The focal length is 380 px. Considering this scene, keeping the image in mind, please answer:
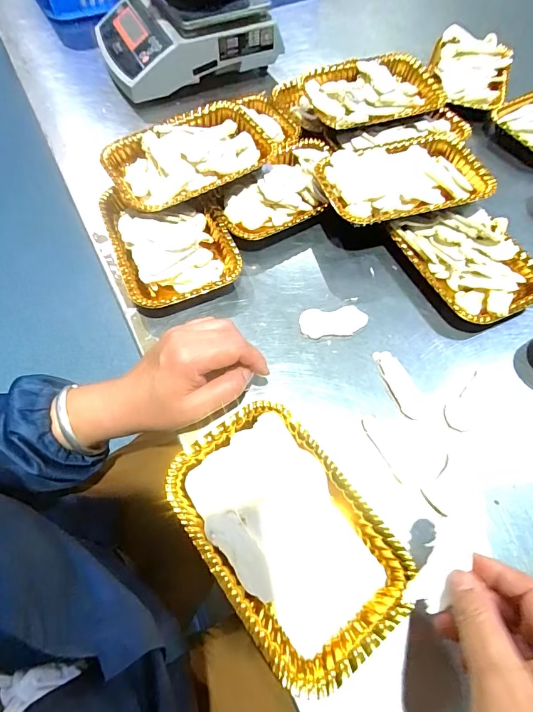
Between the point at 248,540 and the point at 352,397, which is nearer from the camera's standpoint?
the point at 248,540

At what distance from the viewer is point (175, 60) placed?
52.0 cm

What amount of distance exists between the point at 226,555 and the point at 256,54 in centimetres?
66.9

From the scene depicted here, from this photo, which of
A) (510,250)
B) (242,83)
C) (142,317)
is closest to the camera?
(142,317)

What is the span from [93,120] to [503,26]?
1.031m

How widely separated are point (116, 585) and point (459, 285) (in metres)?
0.419

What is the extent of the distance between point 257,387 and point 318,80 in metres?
0.458

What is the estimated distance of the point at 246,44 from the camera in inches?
21.85

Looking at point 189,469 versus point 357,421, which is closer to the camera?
point 189,469

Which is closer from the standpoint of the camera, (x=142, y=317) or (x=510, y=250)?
(x=142, y=317)

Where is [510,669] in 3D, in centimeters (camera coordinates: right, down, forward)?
(12.0, 15.5, 18.8)

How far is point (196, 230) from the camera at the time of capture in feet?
1.377

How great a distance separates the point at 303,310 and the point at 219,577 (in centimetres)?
25.3

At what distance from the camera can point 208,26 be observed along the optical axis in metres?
0.515

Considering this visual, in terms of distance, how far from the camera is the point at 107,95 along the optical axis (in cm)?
56.2

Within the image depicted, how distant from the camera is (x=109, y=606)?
0.210 meters

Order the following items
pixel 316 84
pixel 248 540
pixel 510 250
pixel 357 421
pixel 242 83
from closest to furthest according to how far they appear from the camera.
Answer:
pixel 248 540
pixel 357 421
pixel 510 250
pixel 316 84
pixel 242 83

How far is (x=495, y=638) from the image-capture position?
0.201 meters

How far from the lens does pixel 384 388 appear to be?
364mm

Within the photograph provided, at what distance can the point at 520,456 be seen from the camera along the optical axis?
0.344m

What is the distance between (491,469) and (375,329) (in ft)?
0.541

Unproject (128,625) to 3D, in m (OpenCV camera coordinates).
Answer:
(-0.074, 0.145, 0.205)

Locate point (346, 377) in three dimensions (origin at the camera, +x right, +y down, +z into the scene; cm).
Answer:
(7.8, 2.1, 36.9)
